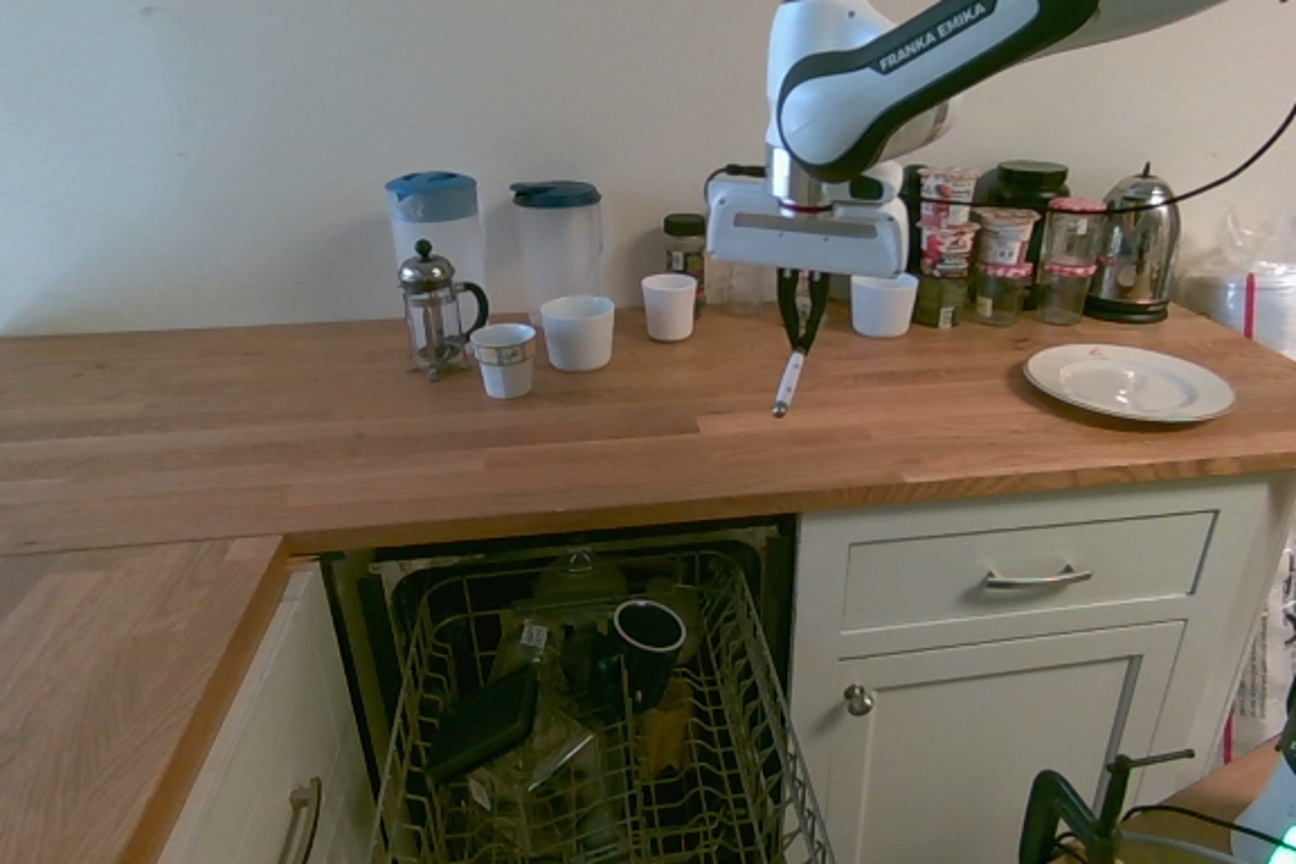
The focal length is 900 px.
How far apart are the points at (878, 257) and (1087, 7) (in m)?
0.323
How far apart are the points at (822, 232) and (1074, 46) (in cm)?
30.7
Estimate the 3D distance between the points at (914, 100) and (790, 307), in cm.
31.5
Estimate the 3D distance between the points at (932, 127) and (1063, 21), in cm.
17.3
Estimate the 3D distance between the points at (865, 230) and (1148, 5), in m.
0.324
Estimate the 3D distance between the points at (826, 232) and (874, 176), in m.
0.074
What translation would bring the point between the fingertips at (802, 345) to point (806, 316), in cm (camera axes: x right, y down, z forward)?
0.1, -2.8, -3.2
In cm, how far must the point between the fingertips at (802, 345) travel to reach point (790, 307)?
5.1
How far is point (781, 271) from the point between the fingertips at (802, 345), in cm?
9.0
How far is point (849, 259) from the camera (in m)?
0.877
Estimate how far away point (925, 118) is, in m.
0.725
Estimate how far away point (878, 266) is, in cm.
87.1
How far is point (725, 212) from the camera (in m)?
0.892
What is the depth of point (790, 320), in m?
0.938
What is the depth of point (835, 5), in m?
0.752
